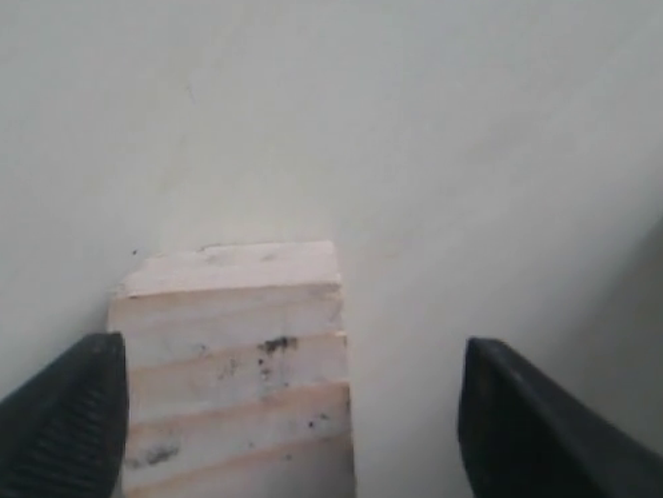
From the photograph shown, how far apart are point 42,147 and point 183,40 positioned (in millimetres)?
49

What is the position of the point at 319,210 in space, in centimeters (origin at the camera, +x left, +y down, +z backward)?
(0.3, -1.1, -18.1)

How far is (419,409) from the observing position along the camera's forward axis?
192mm

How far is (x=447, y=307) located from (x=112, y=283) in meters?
0.094

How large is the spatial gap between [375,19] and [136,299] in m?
0.097

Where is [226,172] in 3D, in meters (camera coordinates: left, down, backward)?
(0.029, -0.021, -0.178)

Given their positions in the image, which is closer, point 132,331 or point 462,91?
point 132,331

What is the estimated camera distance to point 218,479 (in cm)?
13.9

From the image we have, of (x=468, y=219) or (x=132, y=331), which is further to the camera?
(x=468, y=219)

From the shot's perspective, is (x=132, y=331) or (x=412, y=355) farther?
(x=412, y=355)

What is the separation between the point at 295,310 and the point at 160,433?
38 millimetres

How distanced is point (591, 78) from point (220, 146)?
0.101 metres

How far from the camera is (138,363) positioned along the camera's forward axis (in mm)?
134

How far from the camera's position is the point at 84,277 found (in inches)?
7.14

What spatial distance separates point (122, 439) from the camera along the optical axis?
0.384ft

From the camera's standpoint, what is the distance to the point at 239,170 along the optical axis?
0.584 ft

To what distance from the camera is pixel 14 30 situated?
169mm

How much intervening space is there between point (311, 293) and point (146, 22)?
9.1 centimetres

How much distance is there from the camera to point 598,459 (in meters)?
0.082

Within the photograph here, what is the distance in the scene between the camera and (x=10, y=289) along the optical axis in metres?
0.181

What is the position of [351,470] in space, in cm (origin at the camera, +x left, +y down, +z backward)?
(-0.4, 4.6, -14.0)
